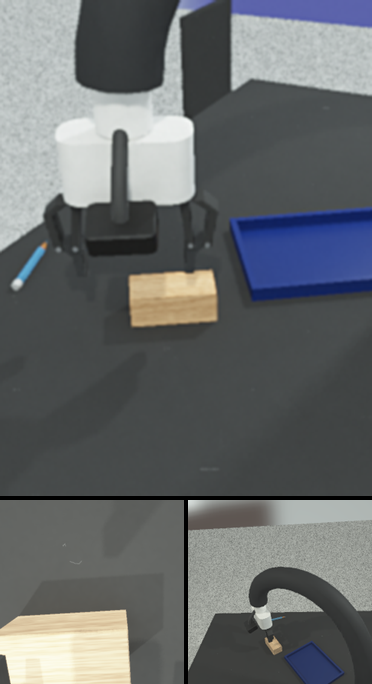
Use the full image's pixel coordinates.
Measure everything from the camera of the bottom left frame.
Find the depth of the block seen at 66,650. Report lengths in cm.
Roughly 10.9 centimetres.
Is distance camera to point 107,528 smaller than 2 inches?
No
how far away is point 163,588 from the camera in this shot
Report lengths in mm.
Its depth is about 123 millimetres.
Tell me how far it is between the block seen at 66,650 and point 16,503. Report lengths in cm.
About 9.9 centimetres apart.
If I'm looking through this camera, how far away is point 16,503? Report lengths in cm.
It's roughly 12.4 centimetres from the lens.
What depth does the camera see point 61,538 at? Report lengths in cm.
Looks like 12.5 centimetres.
